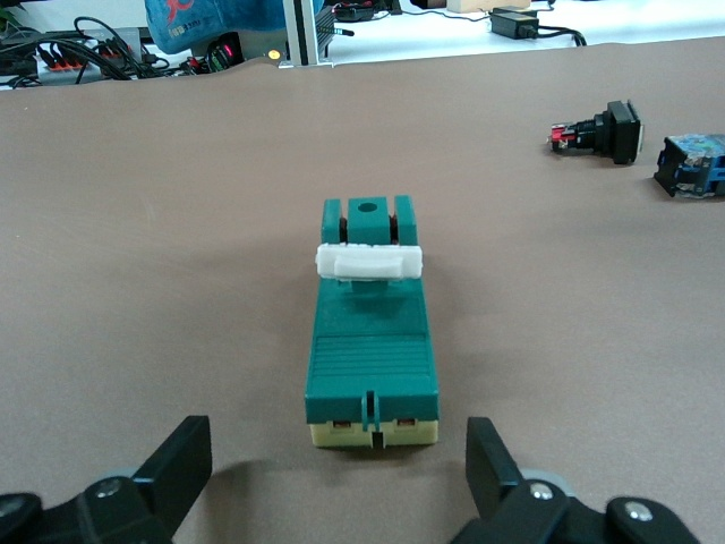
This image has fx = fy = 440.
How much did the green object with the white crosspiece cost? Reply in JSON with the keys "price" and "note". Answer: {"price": null, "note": "The photo doesn't show what it cost."}
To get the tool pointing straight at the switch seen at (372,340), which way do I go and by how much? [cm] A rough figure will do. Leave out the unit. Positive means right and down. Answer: +1, -4
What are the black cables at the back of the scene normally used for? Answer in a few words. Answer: Carrying power or signals between devices.
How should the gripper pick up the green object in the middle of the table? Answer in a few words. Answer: Grip it gently by its long sides.
